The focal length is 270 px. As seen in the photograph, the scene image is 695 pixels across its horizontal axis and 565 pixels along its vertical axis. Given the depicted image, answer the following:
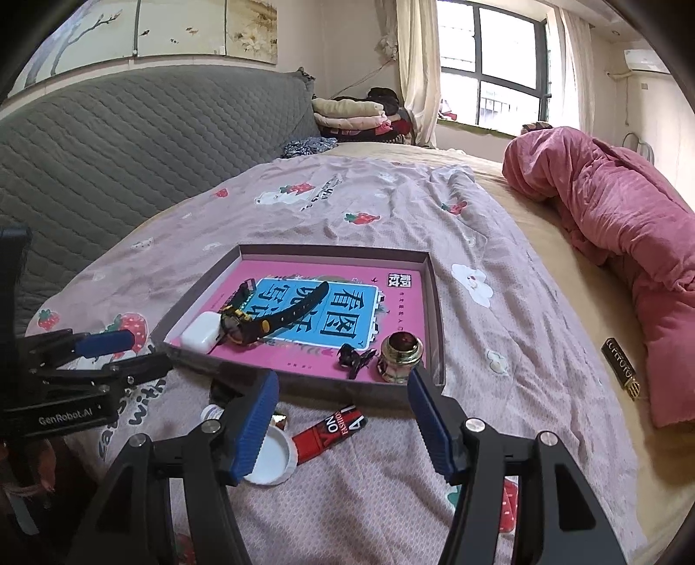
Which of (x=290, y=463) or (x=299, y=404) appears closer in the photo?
(x=290, y=463)

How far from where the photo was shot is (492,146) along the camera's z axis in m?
2.125

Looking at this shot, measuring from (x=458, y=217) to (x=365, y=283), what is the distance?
0.346m

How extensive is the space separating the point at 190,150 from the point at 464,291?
38.90 inches

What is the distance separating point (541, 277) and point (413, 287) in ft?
0.848

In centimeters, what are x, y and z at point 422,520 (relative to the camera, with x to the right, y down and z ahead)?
(5.6, 15.6, 13.9)

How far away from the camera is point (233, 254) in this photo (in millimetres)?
400

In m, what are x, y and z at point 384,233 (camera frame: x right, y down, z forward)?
(0.073, -0.131, 0.480)

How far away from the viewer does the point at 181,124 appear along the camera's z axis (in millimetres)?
654

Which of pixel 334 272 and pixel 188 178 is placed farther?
pixel 188 178

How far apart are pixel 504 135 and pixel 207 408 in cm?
316.9

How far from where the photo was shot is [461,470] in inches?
2.40

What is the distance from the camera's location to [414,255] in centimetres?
36.8

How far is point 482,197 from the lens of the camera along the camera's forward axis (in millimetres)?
578

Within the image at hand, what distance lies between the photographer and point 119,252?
45.9cm

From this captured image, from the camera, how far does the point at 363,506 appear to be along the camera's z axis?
152 mm

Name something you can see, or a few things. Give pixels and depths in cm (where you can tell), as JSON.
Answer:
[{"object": "brass fitting", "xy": [401, 357], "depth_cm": 21.5}, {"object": "white cap", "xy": [272, 456], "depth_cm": 18.0}, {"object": "shallow grey box", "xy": [438, 322], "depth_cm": 25.7}, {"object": "small dark tag", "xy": [621, 370]}, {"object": "grey padded headboard", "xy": [109, 144]}, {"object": "black hair clip", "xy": [354, 357], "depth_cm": 23.7}]

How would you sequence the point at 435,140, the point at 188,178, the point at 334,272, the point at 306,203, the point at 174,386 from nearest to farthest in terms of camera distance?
the point at 174,386 → the point at 334,272 → the point at 306,203 → the point at 188,178 → the point at 435,140
